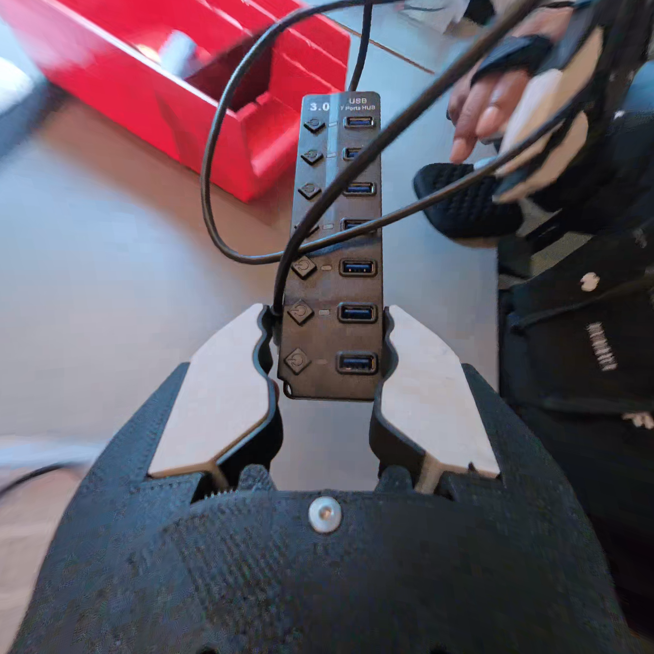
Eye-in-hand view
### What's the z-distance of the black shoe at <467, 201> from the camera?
15.8 in

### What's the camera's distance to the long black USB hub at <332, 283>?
5.0 in

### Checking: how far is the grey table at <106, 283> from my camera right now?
9.8 in

